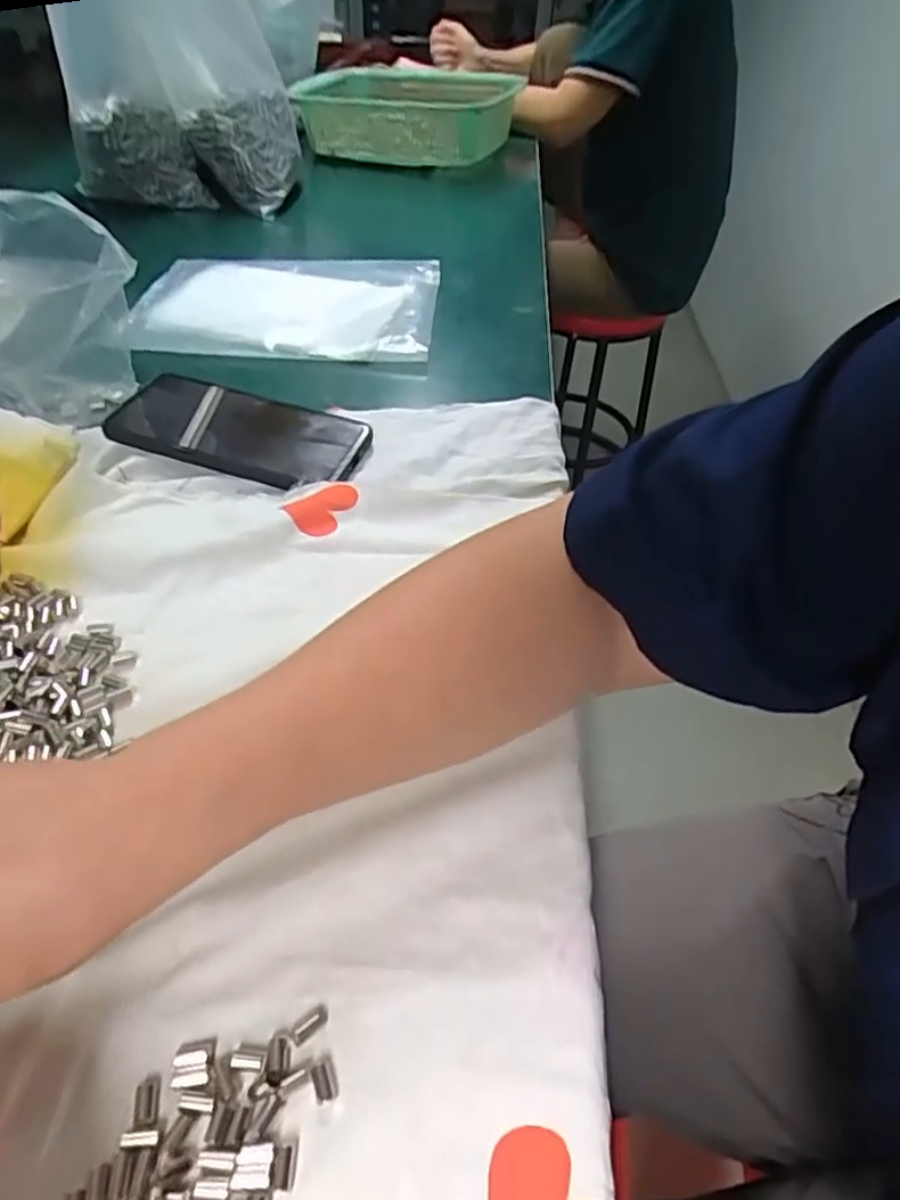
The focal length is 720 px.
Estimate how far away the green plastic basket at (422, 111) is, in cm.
96.6
